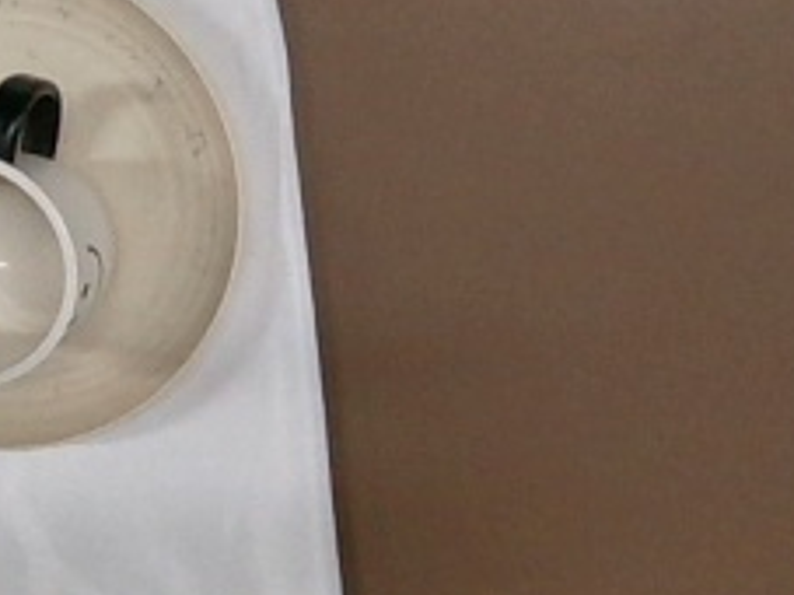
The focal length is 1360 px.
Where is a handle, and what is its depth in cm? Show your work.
Position in the image: (22, 113)
Edge pixels: (12, 163), (33, 78)
Size in the image = sqrt((33 - 12)^2 + (163 - 78)^2) = 88 px
Physical size: about 3.8 cm
Depth = focal length * physical size / size in the image = 1360 * 3.8 / 88 = 58.7 cm
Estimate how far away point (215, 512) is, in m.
0.649
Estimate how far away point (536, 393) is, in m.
0.644
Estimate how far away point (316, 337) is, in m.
0.641
